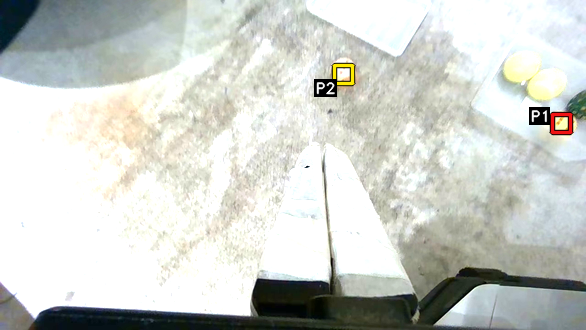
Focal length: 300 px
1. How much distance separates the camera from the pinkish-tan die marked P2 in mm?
around 662 mm
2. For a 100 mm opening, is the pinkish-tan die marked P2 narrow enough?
yep
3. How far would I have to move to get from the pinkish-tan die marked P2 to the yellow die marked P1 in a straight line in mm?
around 478 mm
